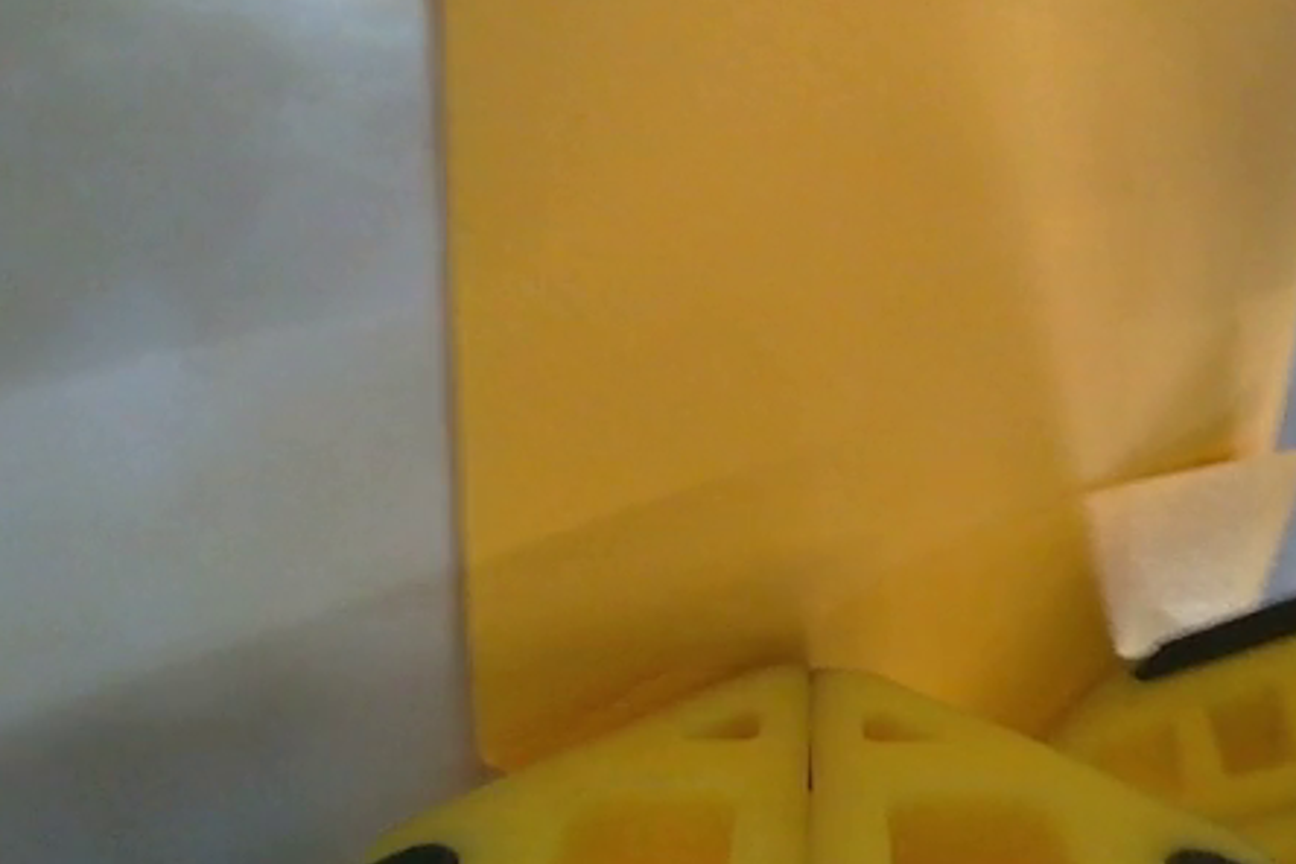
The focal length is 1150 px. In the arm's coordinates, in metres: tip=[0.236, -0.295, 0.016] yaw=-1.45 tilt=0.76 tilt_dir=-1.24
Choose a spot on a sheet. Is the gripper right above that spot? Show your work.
Sheet: pixel (880, 124)
Going straight down, the gripper lands at: (792, 713)
Offset right in the image ≈ 0.008 m
Offset up in the image ≈ 0.048 m
Image right, in the arm's axes = (cos(yaw), sin(yaw)) = (cos(-1.45), sin(-1.45)) = (0.121, -0.993)
Image up, in the arm's axes = (-sin(yaw), cos(yaw)) = (0.993, 0.121)
Move = offset right × image right + offset up × image up = 0.008 × (0.121, -0.993) + 0.048 × (0.993, 0.121) = (0.049, -0.002) m
Goal = tip + move = (0.236, -0.295) + (0.049, -0.002) = (0.285, -0.297) m
Length of the move = √(0.049² + (-0.002)²) = 0.049 m
Lined up (within 0.02 m)? 0.049 ≥ 0.02, so no
